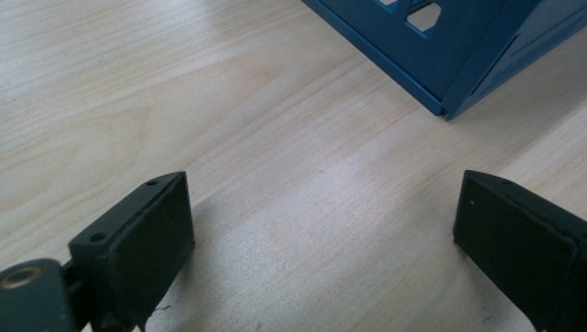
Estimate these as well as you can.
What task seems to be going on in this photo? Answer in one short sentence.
A robot seems to be moving its open gripper near a blue container with cut-out holes.
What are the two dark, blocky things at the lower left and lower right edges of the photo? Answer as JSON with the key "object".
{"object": "gripper fingers"}
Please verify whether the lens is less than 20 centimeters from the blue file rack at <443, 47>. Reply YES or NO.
YES.
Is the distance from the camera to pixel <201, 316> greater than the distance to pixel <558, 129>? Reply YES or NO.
NO.
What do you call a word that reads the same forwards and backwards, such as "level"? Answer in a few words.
A palindrome
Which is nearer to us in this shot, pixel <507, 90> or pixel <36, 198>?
Pixel <36, 198>.
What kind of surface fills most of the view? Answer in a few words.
A light wood-grain surface
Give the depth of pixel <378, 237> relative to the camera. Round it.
10 centimeters.
